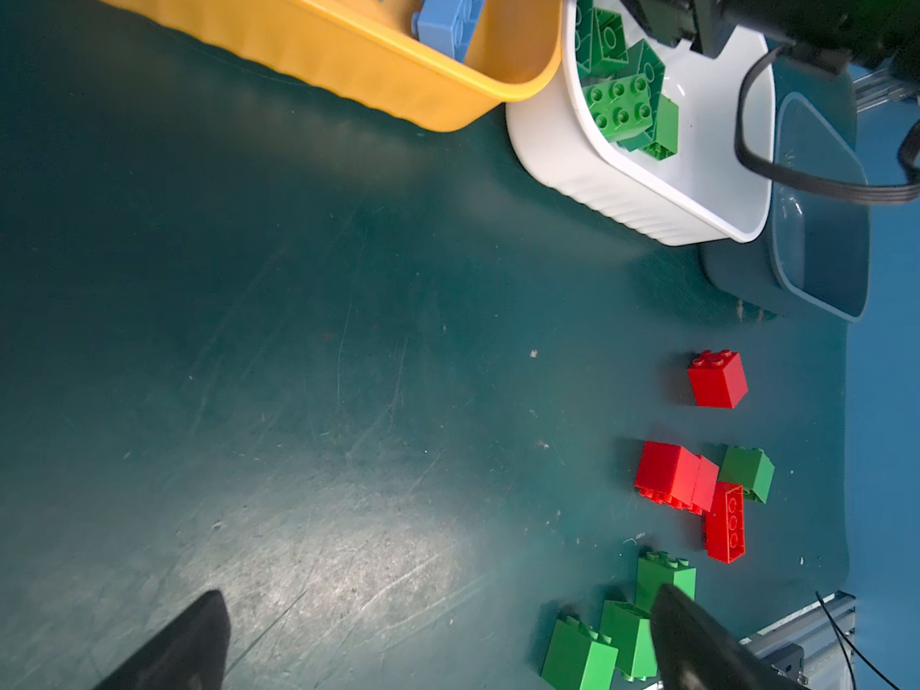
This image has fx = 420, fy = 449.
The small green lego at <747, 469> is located 44.2 centimetres from the end effector's fingertips.
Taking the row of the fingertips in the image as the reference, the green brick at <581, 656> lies below it.
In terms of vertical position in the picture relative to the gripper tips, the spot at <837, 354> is further up.
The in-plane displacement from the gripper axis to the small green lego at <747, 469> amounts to 30.8 centimetres right and 18.5 centimetres down.
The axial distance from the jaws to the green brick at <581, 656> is 10.6 centimetres.
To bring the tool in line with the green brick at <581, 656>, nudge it right.
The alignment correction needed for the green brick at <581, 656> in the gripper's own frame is 9.9 centimetres right and 20.4 centimetres down.
